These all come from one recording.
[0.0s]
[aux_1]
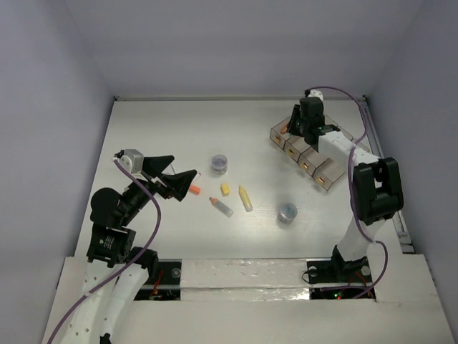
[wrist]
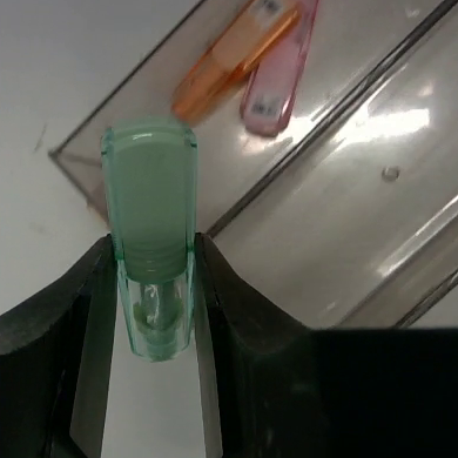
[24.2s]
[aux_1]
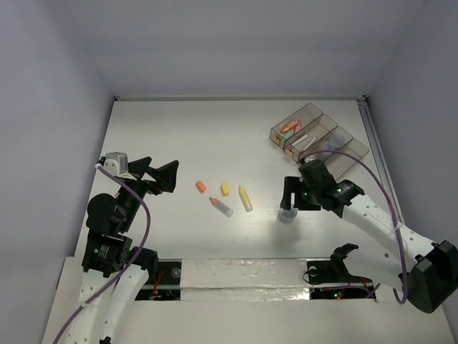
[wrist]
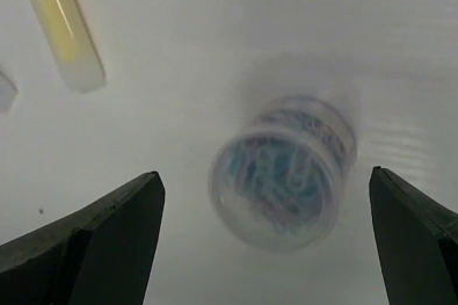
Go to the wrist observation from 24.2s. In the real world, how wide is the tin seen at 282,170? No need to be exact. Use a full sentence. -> From the image, the width of the tin seen at 282,170 is estimated at 6 cm.
